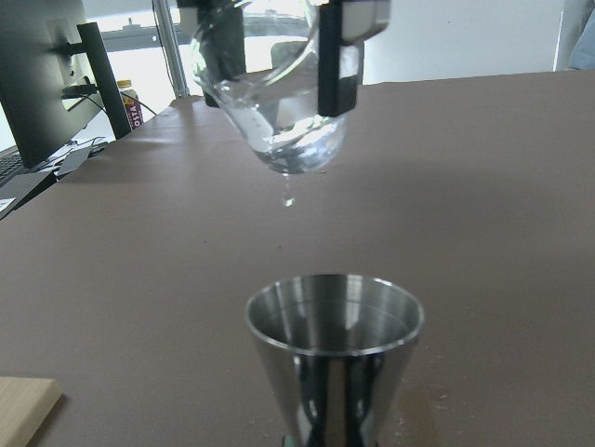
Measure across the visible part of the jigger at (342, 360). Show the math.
True size ~ 3.8 cm
Endpoints: (262, 360), (407, 360)
Size in the image = 407 - 262 = 145 px
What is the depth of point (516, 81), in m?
1.027
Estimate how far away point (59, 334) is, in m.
0.402
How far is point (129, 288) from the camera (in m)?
0.457
